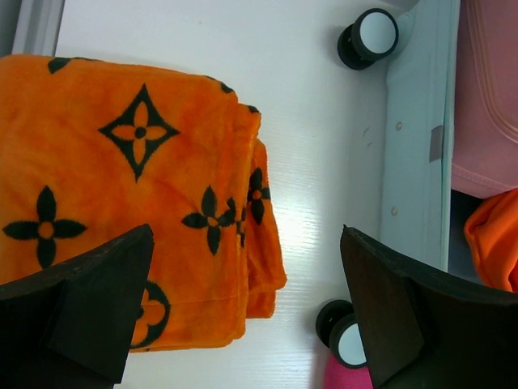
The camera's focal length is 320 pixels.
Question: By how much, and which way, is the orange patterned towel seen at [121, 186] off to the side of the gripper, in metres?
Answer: Left: 0.107 m

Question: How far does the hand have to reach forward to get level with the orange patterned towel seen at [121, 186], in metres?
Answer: 0.090 m

